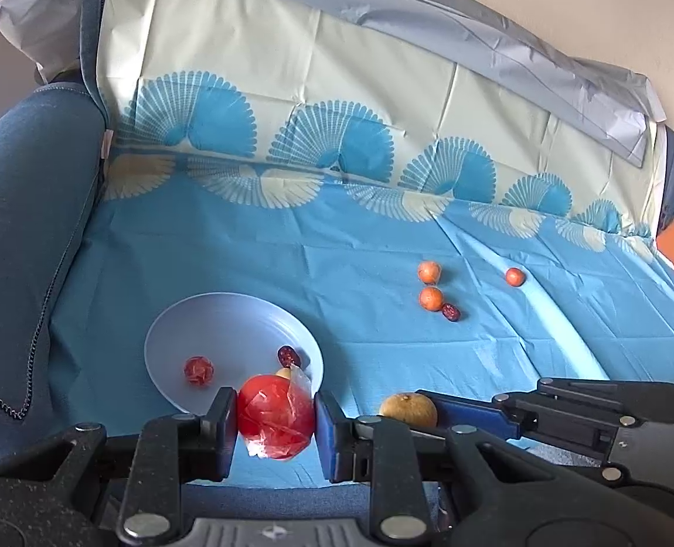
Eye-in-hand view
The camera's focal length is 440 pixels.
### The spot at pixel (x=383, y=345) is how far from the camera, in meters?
0.566

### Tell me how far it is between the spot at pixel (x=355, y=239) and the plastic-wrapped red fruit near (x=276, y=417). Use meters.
0.635

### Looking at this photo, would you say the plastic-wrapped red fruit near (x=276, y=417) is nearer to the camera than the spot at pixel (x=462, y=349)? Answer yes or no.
yes

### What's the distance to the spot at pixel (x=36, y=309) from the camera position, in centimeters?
36.5

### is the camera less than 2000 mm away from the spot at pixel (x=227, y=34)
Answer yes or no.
yes

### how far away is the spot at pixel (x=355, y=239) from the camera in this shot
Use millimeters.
755

